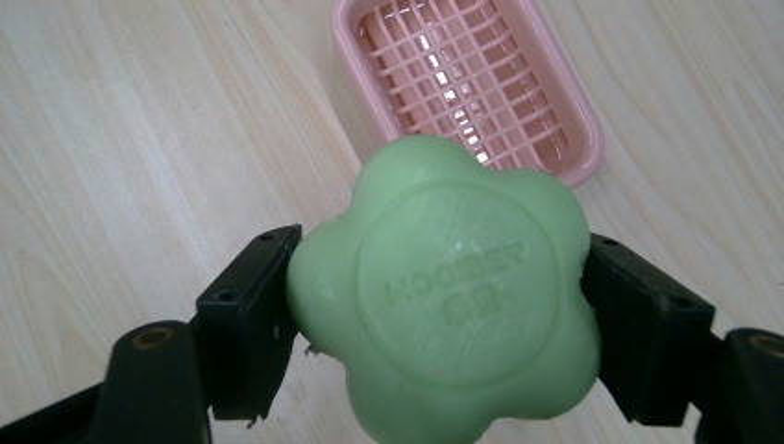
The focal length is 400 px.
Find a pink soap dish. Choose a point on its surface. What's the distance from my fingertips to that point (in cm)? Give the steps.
Where the fingertips would meet: at (423, 245), depth ≈ 11.2 cm
Pink soap dish: at (474, 82), depth ≈ 18.8 cm
Forward = object depth − fingertip depth = 18.8 − 11.2 = 7.6 cm
Right of the fingertips ≈ 3.0 cm
Down from the fingertips ≈ -7.2 cm
Total distance = √(forward² + right² + down²) = √(7.6² + 3.0² + (-7.2)²) = 10.9 cm
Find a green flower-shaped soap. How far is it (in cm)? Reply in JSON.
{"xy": [446, 298], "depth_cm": 6.8}
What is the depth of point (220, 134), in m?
0.199
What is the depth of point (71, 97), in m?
0.197
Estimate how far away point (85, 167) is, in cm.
19.5
